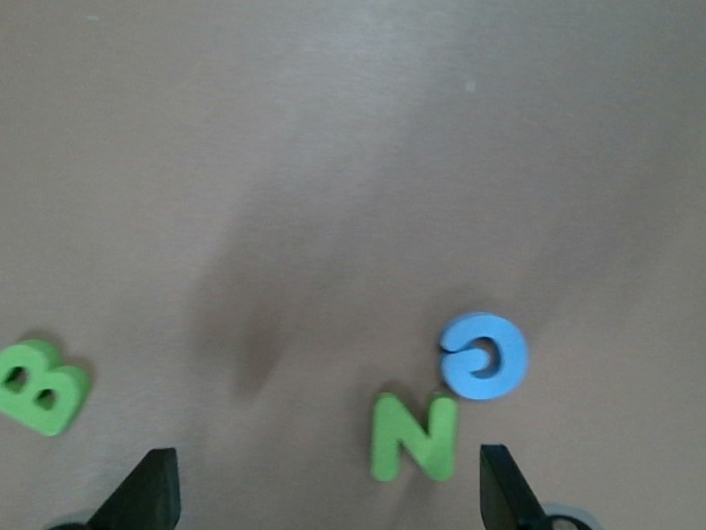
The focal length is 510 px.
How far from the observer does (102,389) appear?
0.601 ft

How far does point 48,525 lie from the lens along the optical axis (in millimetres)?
186

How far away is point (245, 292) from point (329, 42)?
0.304ft

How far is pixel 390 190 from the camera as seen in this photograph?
0.602 feet

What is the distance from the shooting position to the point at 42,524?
186mm

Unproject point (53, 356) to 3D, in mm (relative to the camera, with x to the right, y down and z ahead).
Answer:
(-104, 32, 178)

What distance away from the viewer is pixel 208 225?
0.594ft

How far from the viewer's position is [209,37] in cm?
17.6

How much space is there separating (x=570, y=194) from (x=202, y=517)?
0.181 meters

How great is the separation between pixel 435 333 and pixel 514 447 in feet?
0.179

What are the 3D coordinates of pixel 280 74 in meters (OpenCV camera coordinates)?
(-0.025, -0.066, 0.179)

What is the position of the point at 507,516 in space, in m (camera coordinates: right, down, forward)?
(0.036, 0.059, 0.118)

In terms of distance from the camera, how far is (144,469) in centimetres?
13.4

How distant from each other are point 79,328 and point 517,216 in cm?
16.2

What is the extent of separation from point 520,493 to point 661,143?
143 mm

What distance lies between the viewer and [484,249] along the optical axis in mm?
187

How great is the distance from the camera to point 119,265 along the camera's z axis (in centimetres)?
18.0

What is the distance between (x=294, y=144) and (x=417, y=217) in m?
0.051
